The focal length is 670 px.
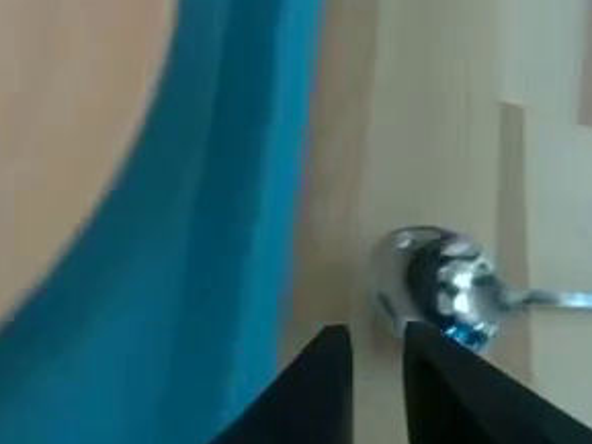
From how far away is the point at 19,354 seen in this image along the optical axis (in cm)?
15.3

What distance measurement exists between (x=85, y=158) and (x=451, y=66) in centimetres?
12.2

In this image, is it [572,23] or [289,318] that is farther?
[572,23]

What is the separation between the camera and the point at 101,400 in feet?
0.509

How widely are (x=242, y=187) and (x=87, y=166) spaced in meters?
0.043

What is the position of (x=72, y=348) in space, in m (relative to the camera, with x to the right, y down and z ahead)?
(-0.052, 0.030, 0.157)

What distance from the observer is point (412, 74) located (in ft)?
0.670

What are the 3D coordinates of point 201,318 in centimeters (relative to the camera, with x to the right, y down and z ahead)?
(-2.3, 2.4, 16.3)

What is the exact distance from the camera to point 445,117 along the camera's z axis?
0.668ft

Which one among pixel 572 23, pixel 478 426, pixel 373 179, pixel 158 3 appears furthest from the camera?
pixel 572 23

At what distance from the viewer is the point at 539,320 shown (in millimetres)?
194

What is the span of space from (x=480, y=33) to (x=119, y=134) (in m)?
0.131

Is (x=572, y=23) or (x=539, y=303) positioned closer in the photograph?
(x=539, y=303)

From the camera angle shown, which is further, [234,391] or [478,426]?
[234,391]

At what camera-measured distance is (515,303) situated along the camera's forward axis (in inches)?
7.58

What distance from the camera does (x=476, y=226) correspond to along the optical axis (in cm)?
19.7

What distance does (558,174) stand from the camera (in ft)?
0.688

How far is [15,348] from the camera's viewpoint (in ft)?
0.504

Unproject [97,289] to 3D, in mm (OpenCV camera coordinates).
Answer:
(-48, 16, 162)

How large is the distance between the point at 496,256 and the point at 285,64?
83 mm

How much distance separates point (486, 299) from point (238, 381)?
0.070 meters

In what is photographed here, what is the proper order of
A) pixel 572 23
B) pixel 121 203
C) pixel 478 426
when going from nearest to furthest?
pixel 478 426, pixel 121 203, pixel 572 23

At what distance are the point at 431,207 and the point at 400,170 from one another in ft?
0.046
